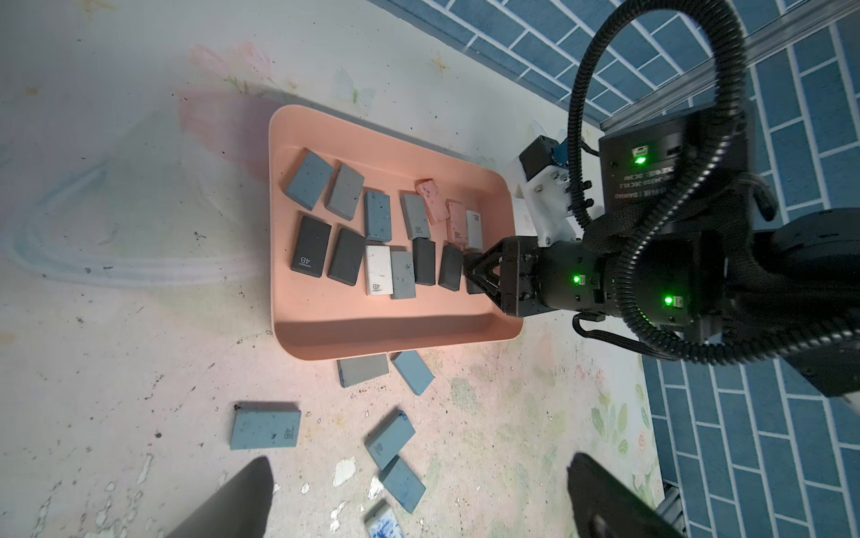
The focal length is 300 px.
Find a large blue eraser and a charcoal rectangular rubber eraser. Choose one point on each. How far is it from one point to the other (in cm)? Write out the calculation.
Large blue eraser: at (398, 479), depth: about 27.6 cm
Charcoal rectangular rubber eraser: at (311, 245), depth: about 25.6 cm
Gap in the image plane: about 21.0 cm
Depth gap = 27.6 - 25.6 = 2.0 cm
Distance = sqrt(gap in the image plane^2 + depth gap^2) = sqrt(21.0^2 + 2.0^2) = 21.1 cm
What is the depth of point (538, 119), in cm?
50.9
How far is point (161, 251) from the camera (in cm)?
21.0
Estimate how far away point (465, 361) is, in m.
0.350
